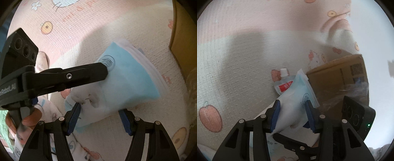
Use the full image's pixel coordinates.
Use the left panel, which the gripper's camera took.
In this picture, how far from the camera is the surface at <143, 140>? -> 41 mm
From where this photo was taken, how far away is the surface at <80, 89>? -> 112 mm
what is the distance from camera to the surface at <85, 89> minus the distance to the surface at <62, 142> -> 68 mm
Is it the surface at <46, 125> or the surface at <87, 102> that's farther from the camera? -> the surface at <87, 102>
What's the distance from my viewpoint to the surface at <68, 115>? -> 84 mm
Calculate the distance from the surface at <62, 142> to the surface at <68, 115>. -> 43 mm
Now find how far the surface at <87, 102> is from the surface at <143, 140>. -> 94 mm
